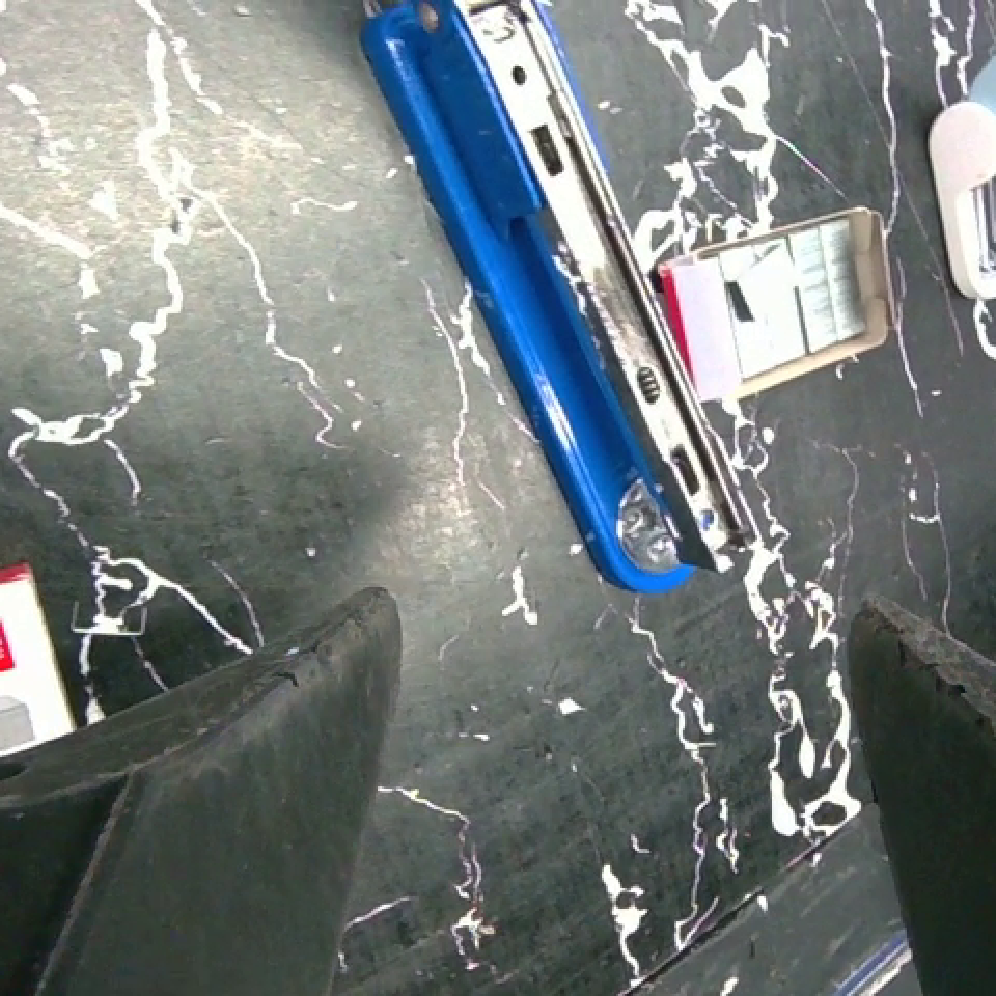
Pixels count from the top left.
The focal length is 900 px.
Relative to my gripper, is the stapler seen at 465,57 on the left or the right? left
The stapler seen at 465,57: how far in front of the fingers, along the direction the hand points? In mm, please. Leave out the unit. 96
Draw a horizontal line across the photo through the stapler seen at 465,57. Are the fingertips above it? no
